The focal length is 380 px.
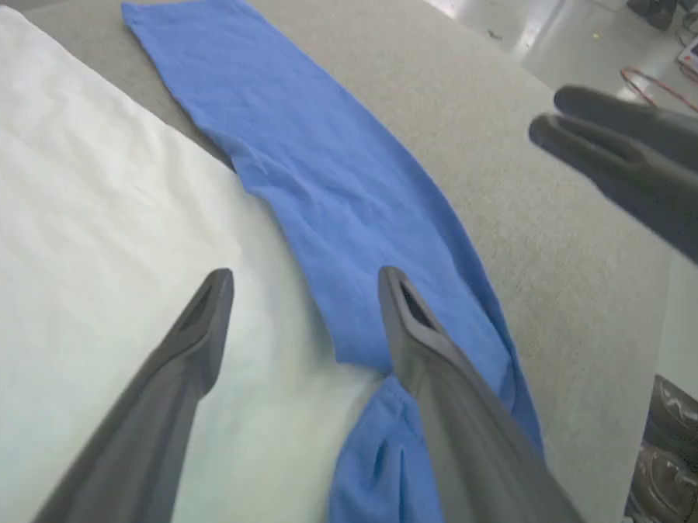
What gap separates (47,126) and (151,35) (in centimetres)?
9.3

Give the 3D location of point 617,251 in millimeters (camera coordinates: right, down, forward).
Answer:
(183, -8, 287)

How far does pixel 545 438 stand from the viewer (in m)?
0.197

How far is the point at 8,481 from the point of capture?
98 millimetres

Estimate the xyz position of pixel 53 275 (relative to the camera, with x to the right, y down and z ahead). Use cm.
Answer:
(-11.1, 0.5, 12.7)

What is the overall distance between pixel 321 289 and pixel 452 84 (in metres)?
0.222

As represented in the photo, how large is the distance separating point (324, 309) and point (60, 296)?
104 millimetres

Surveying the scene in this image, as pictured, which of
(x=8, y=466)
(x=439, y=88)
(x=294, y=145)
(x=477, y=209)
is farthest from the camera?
(x=439, y=88)

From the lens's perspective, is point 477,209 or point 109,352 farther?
point 477,209

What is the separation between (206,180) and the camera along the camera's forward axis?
0.568 feet

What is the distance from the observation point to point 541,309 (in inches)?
9.13

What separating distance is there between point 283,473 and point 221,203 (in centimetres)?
11.6

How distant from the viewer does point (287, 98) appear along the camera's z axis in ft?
0.721

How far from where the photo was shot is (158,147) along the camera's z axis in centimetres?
17.0

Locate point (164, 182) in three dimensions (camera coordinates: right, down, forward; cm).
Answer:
(-8.5, -3.7, 16.3)

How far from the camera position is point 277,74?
0.227 metres

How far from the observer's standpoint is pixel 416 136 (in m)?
0.251

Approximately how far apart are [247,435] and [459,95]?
28.2 cm

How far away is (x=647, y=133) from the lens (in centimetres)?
15.8

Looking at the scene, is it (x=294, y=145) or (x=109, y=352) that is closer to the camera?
(x=109, y=352)

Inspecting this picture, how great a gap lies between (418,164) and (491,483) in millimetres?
196

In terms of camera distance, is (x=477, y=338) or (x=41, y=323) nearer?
(x=41, y=323)

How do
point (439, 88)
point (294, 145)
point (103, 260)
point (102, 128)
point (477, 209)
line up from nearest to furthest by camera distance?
point (103, 260) < point (102, 128) < point (294, 145) < point (477, 209) < point (439, 88)
